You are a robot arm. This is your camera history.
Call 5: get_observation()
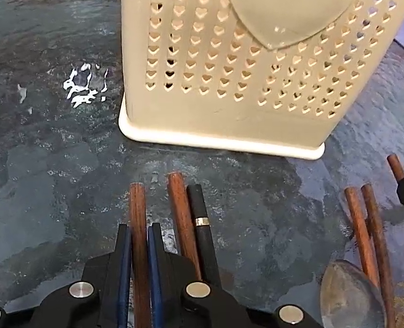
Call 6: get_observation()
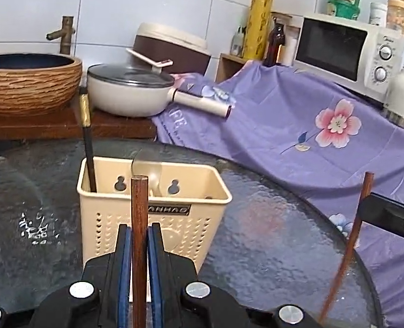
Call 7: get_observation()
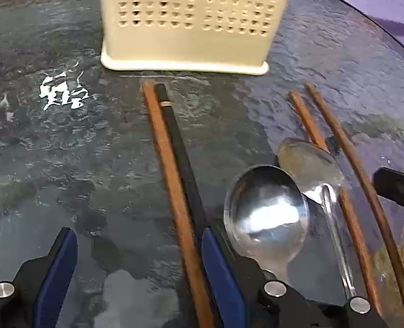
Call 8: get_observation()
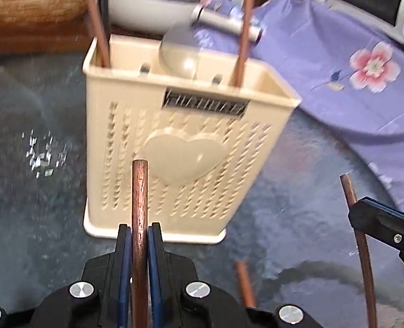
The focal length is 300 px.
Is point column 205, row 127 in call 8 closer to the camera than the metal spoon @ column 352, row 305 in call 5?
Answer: no
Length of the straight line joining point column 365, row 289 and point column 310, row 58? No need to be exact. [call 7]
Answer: 228 millimetres
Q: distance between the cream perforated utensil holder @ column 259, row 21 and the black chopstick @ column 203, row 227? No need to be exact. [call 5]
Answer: 95 millimetres
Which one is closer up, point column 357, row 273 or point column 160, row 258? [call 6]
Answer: point column 160, row 258
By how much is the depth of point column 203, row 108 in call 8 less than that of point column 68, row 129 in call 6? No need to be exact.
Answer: 567 millimetres
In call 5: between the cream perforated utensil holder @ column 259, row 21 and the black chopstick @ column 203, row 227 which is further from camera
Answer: the black chopstick
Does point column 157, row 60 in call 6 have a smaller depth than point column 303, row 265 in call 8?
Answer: no
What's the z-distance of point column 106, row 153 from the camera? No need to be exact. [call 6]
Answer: 669 millimetres
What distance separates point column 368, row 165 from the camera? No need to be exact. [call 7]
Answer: 201 millimetres
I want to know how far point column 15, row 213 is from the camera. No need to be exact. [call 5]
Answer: 128 millimetres
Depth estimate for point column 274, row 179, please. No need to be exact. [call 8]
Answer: 399 millimetres
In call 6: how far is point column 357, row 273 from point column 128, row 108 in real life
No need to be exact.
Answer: 728 millimetres
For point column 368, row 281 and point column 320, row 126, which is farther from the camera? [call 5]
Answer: point column 320, row 126
